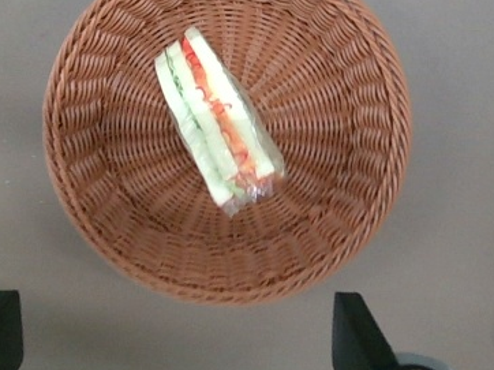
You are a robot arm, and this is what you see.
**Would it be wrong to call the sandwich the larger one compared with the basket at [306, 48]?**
Yes

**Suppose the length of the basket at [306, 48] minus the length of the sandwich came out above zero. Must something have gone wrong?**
No

